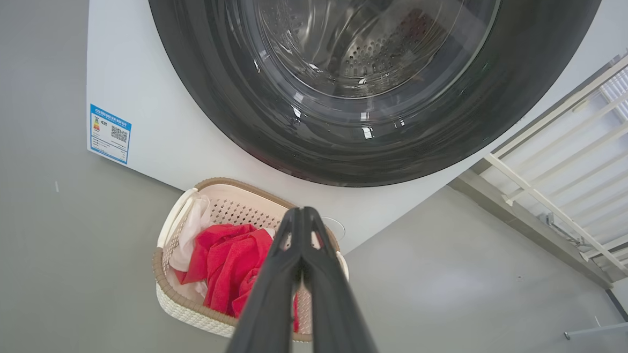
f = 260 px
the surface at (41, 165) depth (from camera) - 435 millimeters
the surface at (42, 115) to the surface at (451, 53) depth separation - 113 millimeters
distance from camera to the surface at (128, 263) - 432 millimeters
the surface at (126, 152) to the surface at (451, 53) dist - 570 millimeters
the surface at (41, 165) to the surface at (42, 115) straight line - 121 millimeters
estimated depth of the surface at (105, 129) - 448 millimeters
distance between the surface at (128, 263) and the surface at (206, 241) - 130 millimeters
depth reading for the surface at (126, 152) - 484 millimeters
